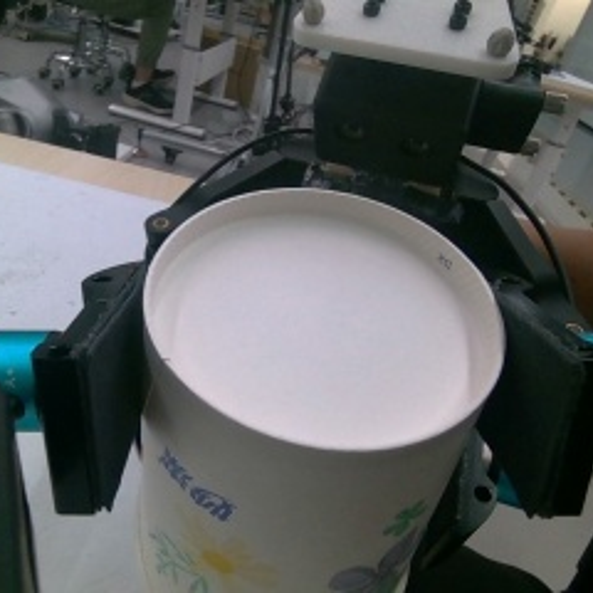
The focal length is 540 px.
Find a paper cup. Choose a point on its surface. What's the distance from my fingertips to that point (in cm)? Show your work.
Where the fingertips would meet: at (297, 331), depth ≈ 11.4 cm
Paper cup: at (327, 327), depth ≈ 7.9 cm
Forward = object depth - fingertip depth = 7.9 - 11.4 = -3.5 cm
Right of the fingertips ≈ 0.1 cm
Down from the fingertips ≈ -0.3 cm
Distance = √(forward² + right² + down²) = √((-3.5)² + 0.1² + (-0.3)²) = 3.5 cm
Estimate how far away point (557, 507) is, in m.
0.077
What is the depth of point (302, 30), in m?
0.131
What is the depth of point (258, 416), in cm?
6.8
